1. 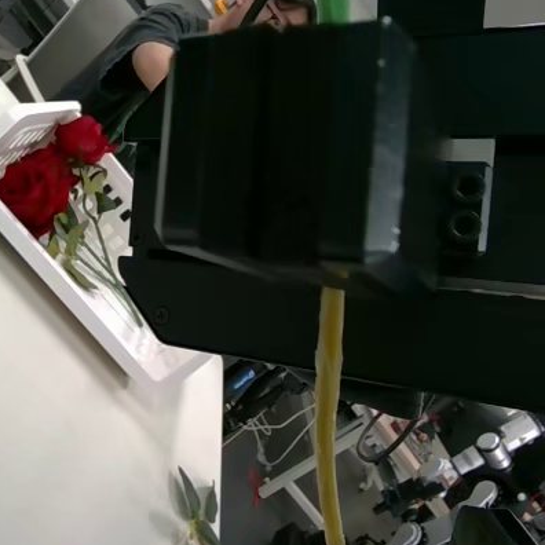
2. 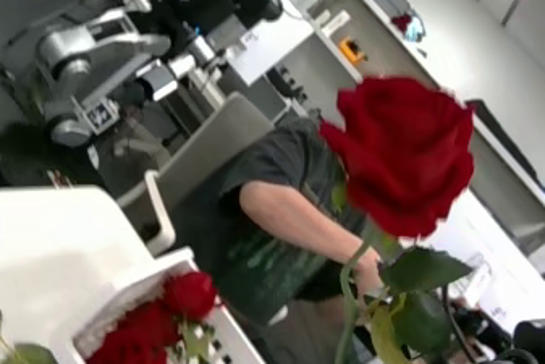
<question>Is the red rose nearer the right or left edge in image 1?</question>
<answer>Left</answer>
